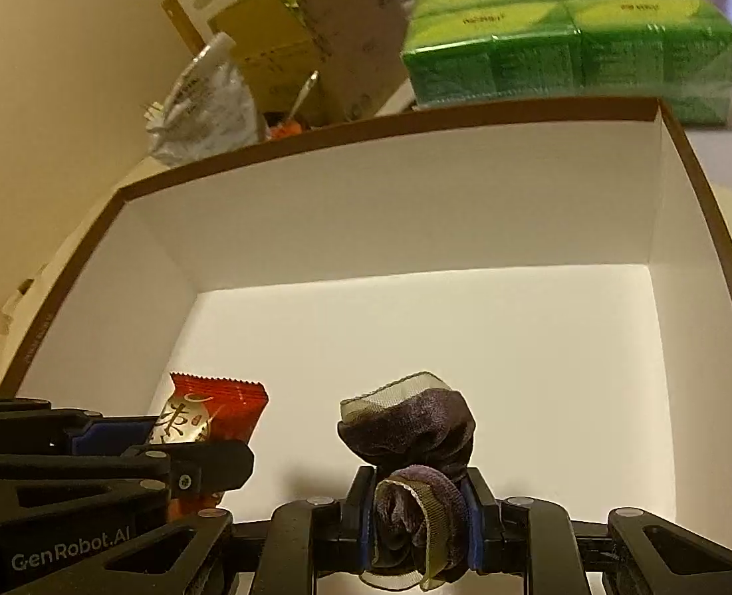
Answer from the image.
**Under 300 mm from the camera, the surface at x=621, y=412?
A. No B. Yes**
B

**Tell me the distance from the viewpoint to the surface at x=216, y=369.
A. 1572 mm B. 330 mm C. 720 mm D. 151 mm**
B

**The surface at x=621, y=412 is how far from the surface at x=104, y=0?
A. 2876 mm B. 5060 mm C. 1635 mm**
C

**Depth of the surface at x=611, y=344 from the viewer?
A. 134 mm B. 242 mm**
B

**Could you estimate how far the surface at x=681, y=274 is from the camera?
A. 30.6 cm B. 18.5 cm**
B

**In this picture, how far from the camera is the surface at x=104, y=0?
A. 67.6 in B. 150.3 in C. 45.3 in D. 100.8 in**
C

